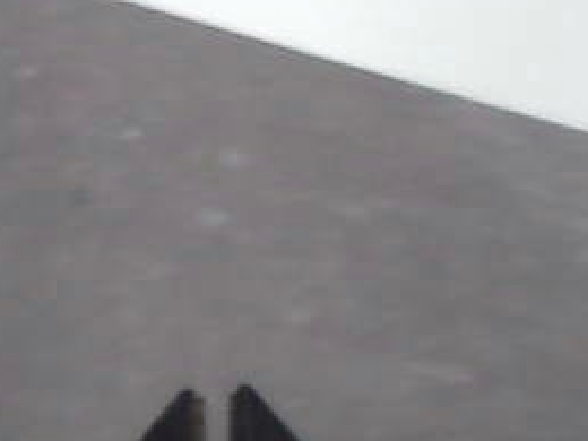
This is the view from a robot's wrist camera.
1. Work out how far pixel (x=437, y=163) is from the camera's viewpoint.
72.5 centimeters
2. Let me know the depth of pixel (x=249, y=16).
77.8 centimeters
3. is pixel (x=19, y=19) closer than 100 centimeters to the camera
Yep
